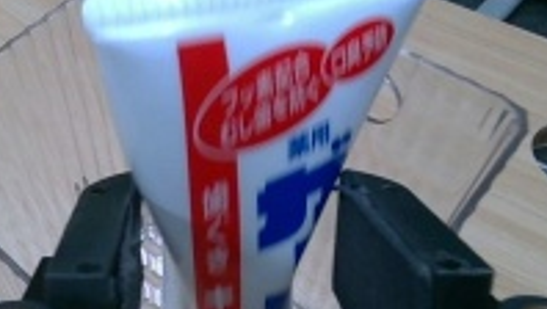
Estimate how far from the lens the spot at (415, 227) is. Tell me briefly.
3.3 inches from the camera.

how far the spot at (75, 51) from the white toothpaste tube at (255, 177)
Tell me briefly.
Roughly 4.4 inches in a straight line.

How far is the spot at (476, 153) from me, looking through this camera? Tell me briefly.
About 5.8 inches.

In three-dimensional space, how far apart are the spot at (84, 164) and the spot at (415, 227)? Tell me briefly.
Around 5.5 inches.

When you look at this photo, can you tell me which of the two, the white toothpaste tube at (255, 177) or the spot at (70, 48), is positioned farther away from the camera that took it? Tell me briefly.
The spot at (70, 48), by depth.

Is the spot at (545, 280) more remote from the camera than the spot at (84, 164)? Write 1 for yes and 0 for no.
1

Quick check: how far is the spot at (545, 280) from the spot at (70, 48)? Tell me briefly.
About 7.9 inches apart.

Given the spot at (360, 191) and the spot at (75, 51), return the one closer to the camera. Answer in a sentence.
It looks like the spot at (360, 191) is nearer.

